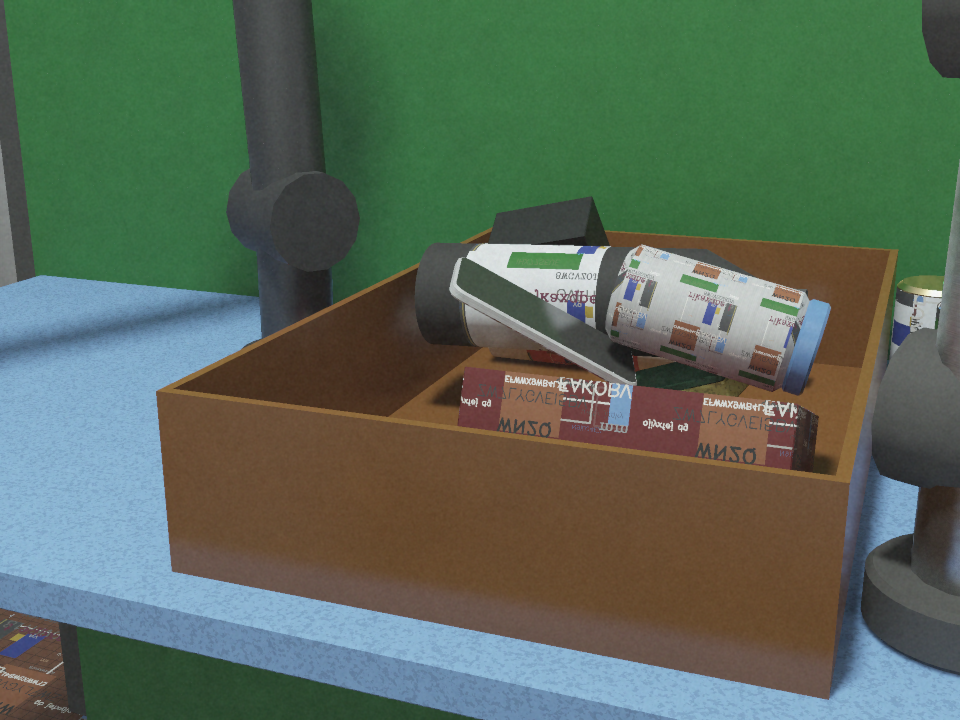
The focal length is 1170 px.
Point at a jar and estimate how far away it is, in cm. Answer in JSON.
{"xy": [716, 320], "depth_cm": 80.0}
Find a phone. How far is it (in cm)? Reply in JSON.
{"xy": [541, 322], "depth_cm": 83.4}
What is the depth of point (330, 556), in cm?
68.7
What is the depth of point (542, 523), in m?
0.63
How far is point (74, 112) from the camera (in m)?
1.46
